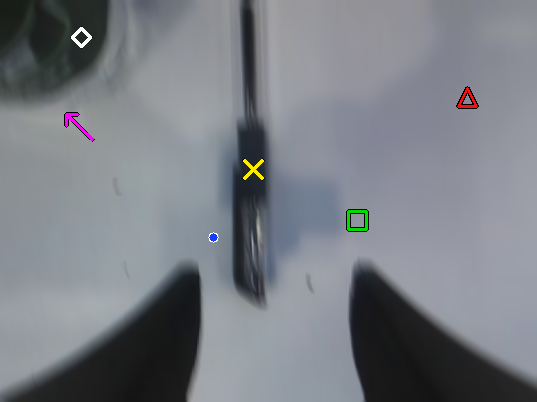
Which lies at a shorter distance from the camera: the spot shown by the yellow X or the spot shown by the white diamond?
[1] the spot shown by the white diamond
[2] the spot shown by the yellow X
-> [1]
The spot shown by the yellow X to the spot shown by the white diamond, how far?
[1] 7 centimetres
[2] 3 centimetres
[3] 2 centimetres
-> [1]
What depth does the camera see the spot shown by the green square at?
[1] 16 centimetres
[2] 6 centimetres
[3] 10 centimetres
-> [1]
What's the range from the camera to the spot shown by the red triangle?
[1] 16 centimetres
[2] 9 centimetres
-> [1]
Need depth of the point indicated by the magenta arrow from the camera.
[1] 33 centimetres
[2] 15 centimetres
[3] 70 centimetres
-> [2]
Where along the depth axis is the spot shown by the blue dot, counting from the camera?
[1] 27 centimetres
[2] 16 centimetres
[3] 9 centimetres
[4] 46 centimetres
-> [2]
